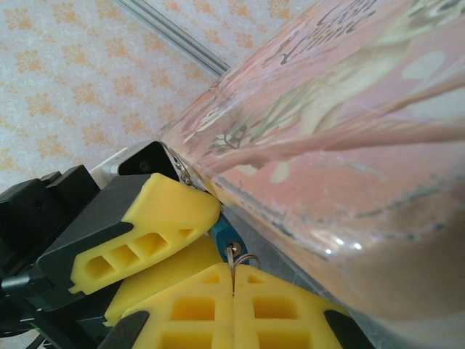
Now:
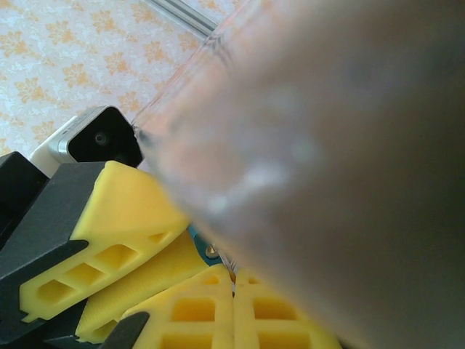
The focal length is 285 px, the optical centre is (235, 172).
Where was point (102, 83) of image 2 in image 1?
[108, 103]
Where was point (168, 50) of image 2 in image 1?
[173, 77]
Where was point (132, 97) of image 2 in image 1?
[135, 118]
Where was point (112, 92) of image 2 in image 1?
[117, 112]
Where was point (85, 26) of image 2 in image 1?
[98, 50]
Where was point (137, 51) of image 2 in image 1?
[144, 77]
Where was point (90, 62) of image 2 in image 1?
[99, 83]
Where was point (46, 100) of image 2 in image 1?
[53, 115]
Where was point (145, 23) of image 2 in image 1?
[154, 52]
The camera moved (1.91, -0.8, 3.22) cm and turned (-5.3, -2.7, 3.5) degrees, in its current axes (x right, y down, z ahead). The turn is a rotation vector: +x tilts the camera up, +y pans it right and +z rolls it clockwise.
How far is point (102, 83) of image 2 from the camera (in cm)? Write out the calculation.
Match in image 1: (108, 103)
Lens distortion: small
Corrected for the turn = (108, 103) rotated by (5.3, 2.7, -3.5) degrees = (116, 84)
Disparity in x = 116 - 102 = 14 px
Pixels from centre = 116 - 235 = -119 px
Depth = (focal length * move right - pixels from centre * move ahead) / disparity = (285 * 1.91 - (-119) * 3.22) / 14 = (544.35 - (-383.18)) / 14 = 927.53 / 14 = 66.3 cm
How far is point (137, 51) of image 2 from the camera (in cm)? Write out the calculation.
Match in image 1: (144, 77)
Lens distortion: small
Corrected for the turn = (144, 77) rotated by (5.3, 2.7, -3.5) degrees = (149, 54)
Disparity in x = 149 - 137 = 12 px
Pixels from centre = 149 - 235 = -86 px
Depth = (focal length * move right - pixels from centre * move ahead) / disparity = (285 * 1.91 - (-86) * 3.22) / 12 = (544.35 - (-276.92)) / 12 = 821.27 / 12 = 68.4 cm
